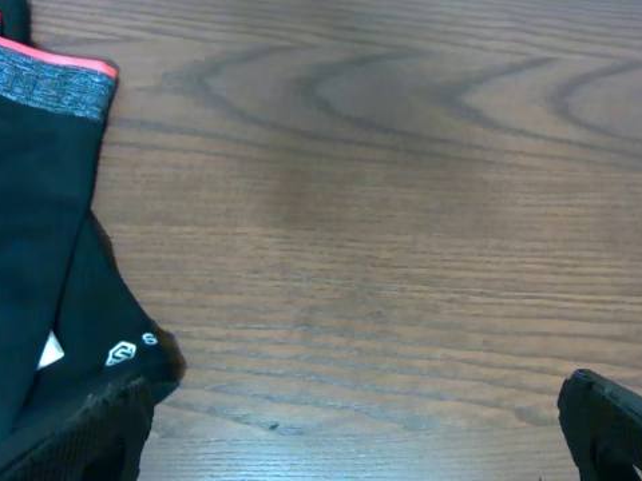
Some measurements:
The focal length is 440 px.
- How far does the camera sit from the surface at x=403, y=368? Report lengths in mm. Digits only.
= 299
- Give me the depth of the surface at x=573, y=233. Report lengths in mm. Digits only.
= 318
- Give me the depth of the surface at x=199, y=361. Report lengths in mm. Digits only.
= 300
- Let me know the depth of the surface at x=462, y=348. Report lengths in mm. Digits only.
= 302
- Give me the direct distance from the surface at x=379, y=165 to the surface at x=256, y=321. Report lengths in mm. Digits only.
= 146
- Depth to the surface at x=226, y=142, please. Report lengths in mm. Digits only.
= 331
